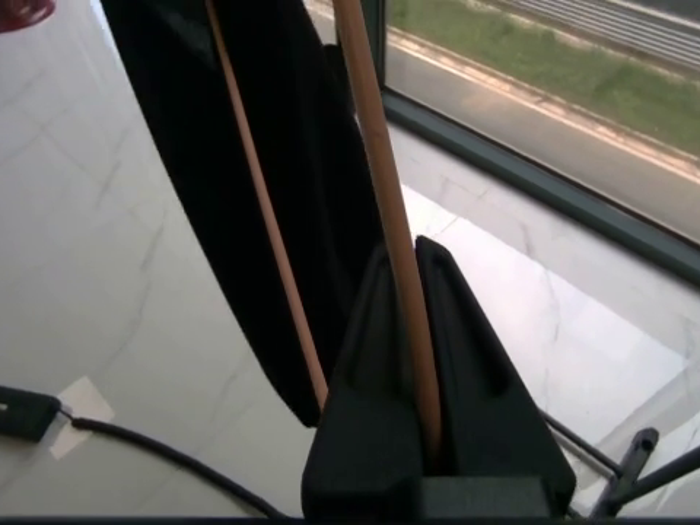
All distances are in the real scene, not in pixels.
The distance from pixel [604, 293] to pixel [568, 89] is 0.6 metres.
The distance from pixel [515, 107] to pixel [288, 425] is 1.1 metres.
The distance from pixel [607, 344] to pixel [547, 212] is 0.4 metres.
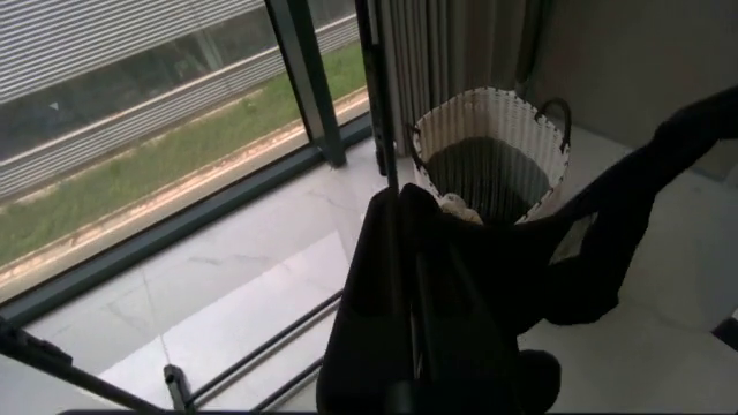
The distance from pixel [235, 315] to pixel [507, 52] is 1.5 metres.
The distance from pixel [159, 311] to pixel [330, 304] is 0.6 metres.
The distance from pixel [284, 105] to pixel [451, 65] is 0.7 metres.
